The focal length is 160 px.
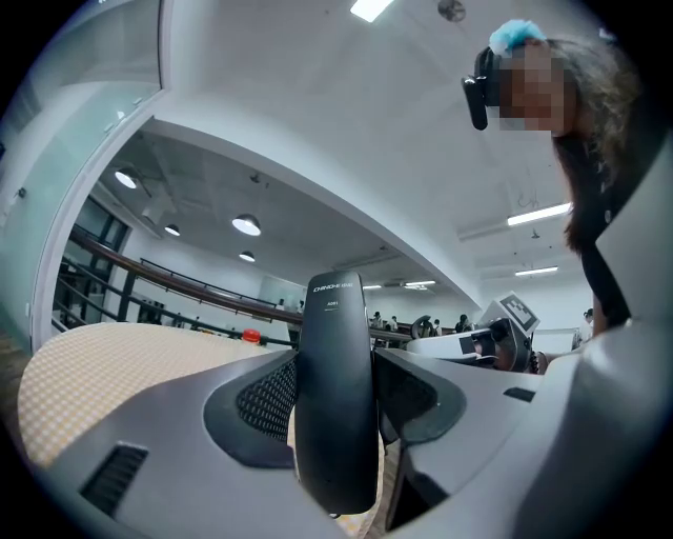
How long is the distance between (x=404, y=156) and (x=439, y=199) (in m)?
1.190

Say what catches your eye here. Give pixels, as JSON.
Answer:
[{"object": "black telephone handset", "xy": [334, 400]}]

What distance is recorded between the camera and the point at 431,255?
7.861ft

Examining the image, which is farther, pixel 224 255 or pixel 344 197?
pixel 224 255

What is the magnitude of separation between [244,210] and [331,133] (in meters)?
3.033

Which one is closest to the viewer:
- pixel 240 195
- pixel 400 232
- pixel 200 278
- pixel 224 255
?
pixel 400 232

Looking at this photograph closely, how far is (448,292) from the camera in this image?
524.7 centimetres

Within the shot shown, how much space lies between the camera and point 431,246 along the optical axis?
2.468 m

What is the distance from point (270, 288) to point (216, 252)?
2.615 metres

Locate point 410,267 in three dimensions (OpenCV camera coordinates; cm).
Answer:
(261.8, -7.2, 520.8)

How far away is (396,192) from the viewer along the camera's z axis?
7.421ft

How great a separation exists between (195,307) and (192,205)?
352.0cm

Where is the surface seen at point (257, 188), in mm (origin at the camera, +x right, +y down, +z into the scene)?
(-1674, -1734, 2966)

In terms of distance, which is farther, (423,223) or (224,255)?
(224,255)

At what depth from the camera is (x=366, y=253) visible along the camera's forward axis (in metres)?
4.899

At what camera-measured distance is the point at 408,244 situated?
201.4 centimetres

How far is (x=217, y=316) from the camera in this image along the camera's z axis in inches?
192.74

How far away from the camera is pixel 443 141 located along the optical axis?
1.674 m
